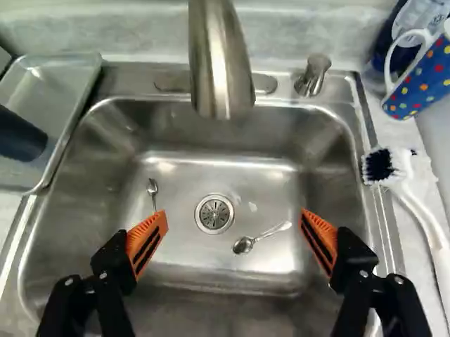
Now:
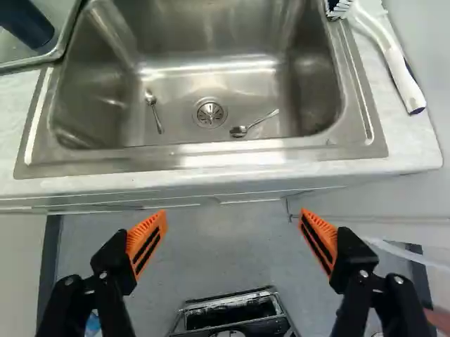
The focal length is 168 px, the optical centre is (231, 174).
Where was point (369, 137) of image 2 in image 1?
out of view
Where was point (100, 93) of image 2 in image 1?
[93, 202]
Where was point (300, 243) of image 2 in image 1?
hidden
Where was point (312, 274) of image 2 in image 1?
out of view
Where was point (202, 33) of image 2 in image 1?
[216, 137]
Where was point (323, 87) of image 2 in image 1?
hidden
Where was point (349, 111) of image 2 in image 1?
hidden
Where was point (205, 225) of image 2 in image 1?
hidden
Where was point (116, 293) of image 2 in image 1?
on the gripper
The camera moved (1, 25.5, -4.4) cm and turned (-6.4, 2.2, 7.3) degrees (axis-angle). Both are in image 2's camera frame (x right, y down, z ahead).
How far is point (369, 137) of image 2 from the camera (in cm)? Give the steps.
In image 1: out of view, so can't triangulate
Depth by eye ≈ 27.0 cm
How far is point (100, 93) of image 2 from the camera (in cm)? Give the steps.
In image 1: (93, 202)
Lens distortion: small
Without the rotation = (93, 202) rotated by (6.4, -2.2, -7.3) degrees = (88, 202)
Parallax in y = 202 - 93 = 109 px
Pixels from centre = 202 - 174 = 28 px
Depth = (focal length * move down - pixels from centre * move ahead) / parallax = (168 * 25.5 - 28 * (-4.4)) / 109 = (4284 - (-123.2)) / 109 = 4407.2 / 109 = 40.4 cm
